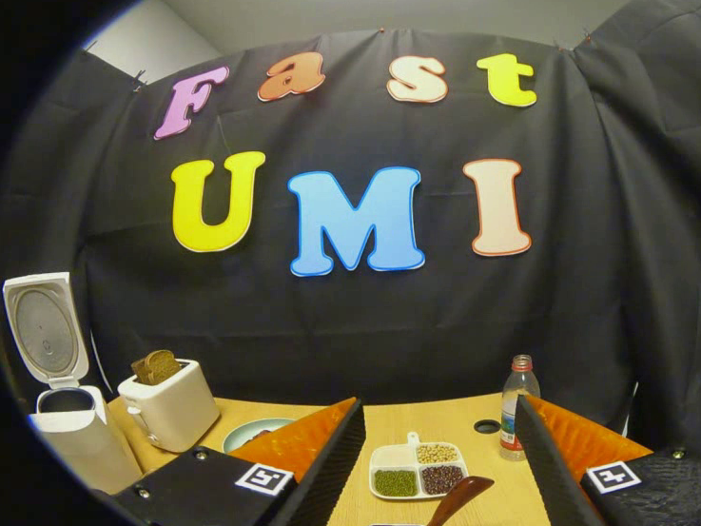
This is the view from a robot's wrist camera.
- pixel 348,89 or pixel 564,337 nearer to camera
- pixel 564,337
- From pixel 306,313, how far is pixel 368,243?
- 26.5 cm
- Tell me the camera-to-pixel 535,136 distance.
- 73.7 cm
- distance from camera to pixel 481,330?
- 73.2 cm
